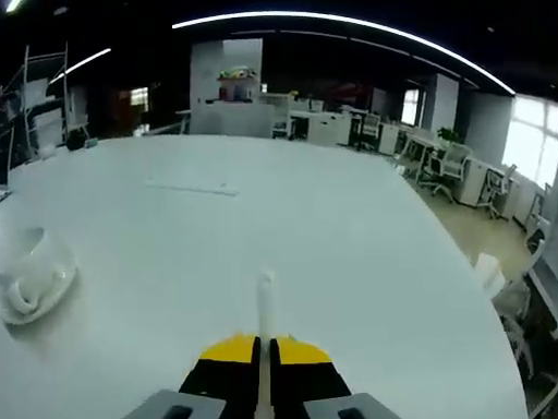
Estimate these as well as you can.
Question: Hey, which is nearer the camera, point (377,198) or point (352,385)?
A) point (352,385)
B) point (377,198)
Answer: A

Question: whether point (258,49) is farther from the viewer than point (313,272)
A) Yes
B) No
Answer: A

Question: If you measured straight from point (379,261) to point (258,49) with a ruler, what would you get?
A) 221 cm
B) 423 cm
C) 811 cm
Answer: B

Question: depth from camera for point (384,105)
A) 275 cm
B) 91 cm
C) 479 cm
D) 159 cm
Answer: C

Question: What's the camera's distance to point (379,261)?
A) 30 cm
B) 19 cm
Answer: A

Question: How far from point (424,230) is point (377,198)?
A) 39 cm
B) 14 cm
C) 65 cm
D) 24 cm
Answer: B

